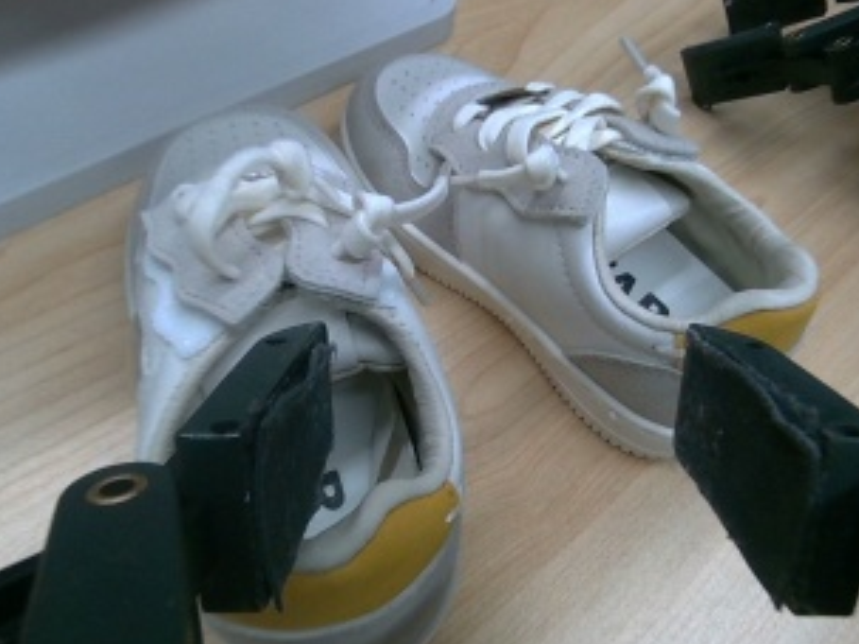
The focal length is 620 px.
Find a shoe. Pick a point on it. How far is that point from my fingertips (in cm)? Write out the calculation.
Where the fingertips would meet: at (500, 373), depth ≈ 11.4 cm
Shoe: at (591, 234), depth ≈ 14.4 cm
Forward = object depth − fingertip depth = 14.4 − 11.4 = 3.0 cm
Right of the fingertips ≈ 2.4 cm
Down from the fingertips ≈ -3.0 cm
Total distance = √(forward² + right² + down²) = √(3.0² + 2.4² + (-3.0)²) = 4.9 cm
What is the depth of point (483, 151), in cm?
15.9
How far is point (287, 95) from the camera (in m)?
0.233
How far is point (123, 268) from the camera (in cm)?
19.3
